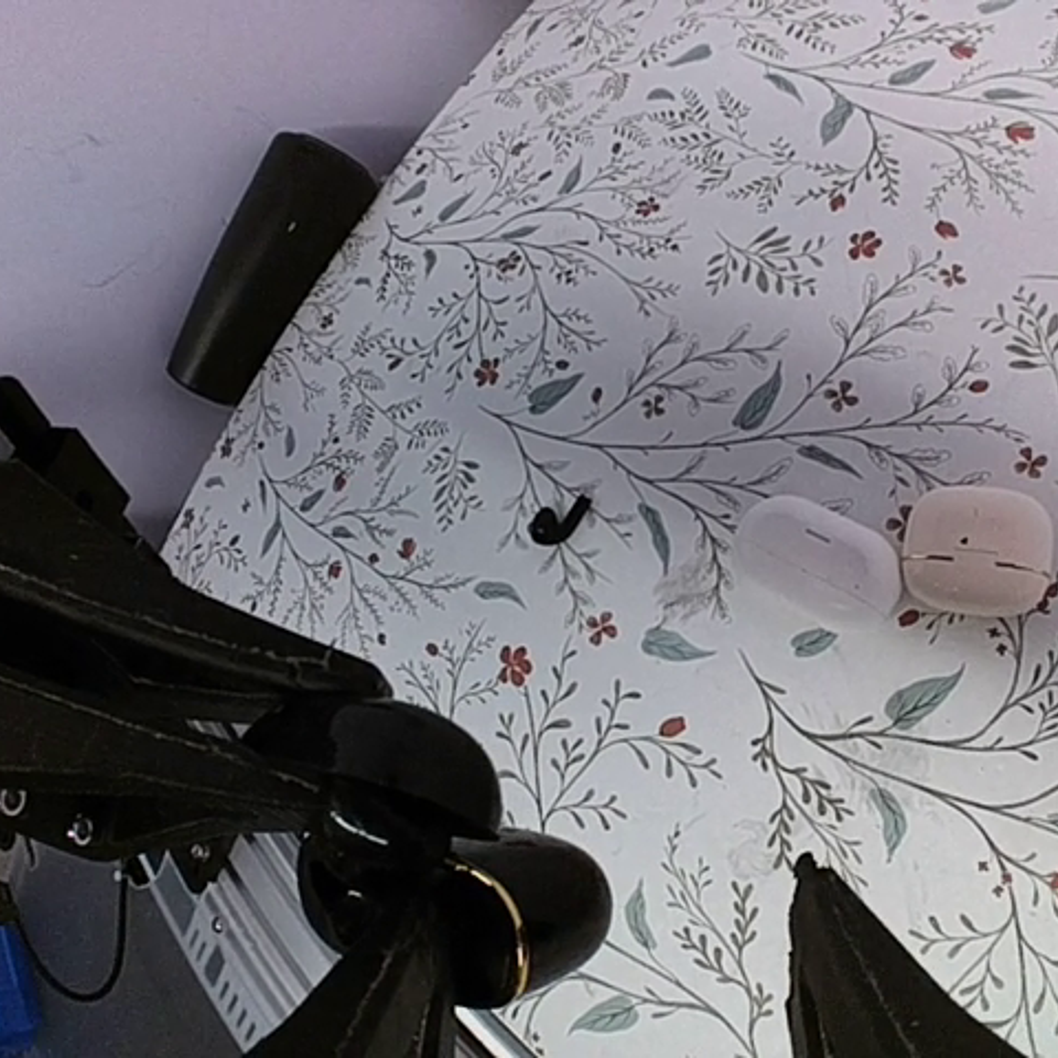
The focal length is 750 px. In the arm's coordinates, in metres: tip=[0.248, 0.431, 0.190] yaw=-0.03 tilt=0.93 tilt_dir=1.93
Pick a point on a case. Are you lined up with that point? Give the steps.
Case: at (530, 904)
Where the gripper would land, going straight down: (854, 841)
Offset right in the image ≈ -0.006 m
Offset up in the image ≈ 0.002 m
Image right, in the arm's axes = (cos(yaw), sin(yaw)) = (cos(-0.03), sin(-0.03)) = (1.000, -0.030)
Image up, in the arm's axes = (-sin(yaw), cos(yaw)) = (0.030, 1.000)
Move = offset right × image right + offset up × image up = -0.006 × (1.000, -0.030) + 0.002 × (0.030, 1.000) = (-0.006, 0.002) m
Goal = tip + move = (0.248, 0.431) + (-0.006, 0.002) = (0.242, 0.433) m
Length of the move = √((-0.006)² + 0.002²) = 0.006 m
Lined up (within 0.02 m)? 0.006 < 0.02, so yes
